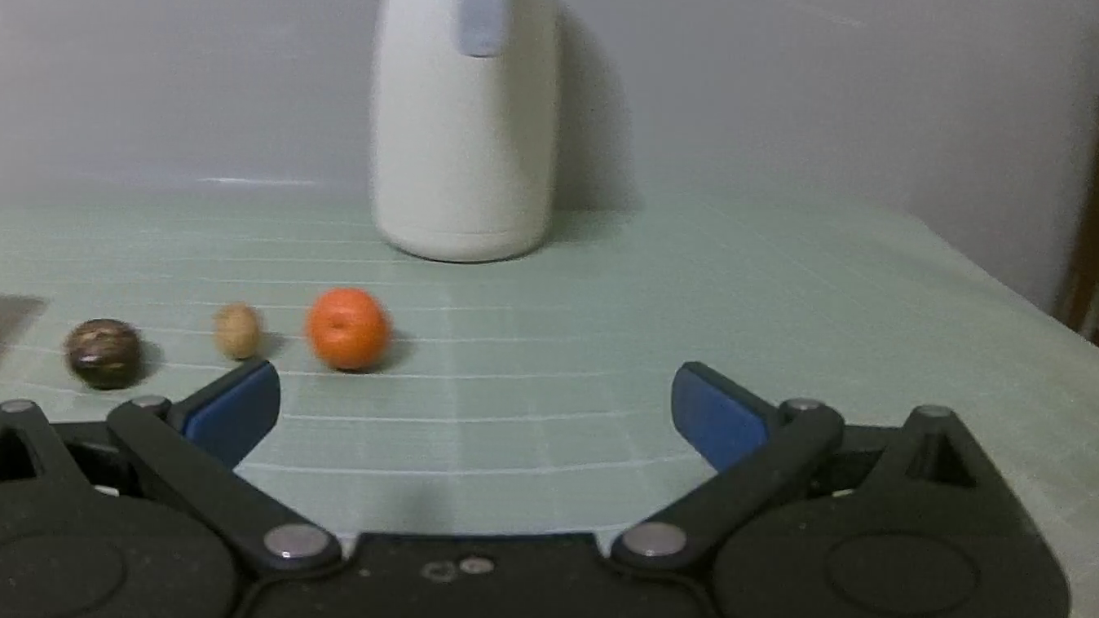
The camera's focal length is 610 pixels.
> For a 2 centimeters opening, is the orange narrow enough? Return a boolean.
false
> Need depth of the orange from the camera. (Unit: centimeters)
The orange sits about 26.2 centimeters away.
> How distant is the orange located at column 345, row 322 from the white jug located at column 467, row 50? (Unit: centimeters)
Roughly 14.9 centimeters in a straight line.
